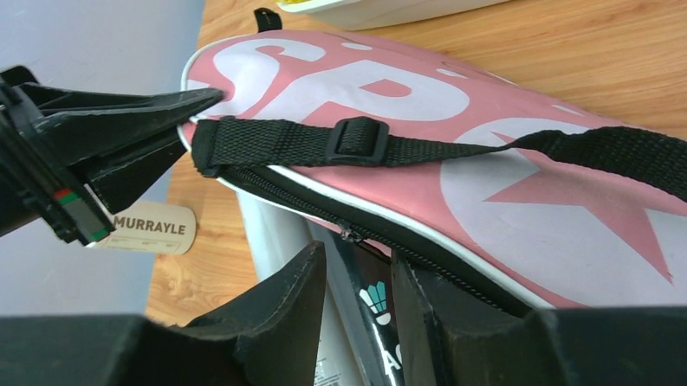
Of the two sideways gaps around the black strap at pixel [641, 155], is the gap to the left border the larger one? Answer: Yes
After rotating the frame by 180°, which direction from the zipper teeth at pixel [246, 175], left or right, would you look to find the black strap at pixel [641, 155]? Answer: Left
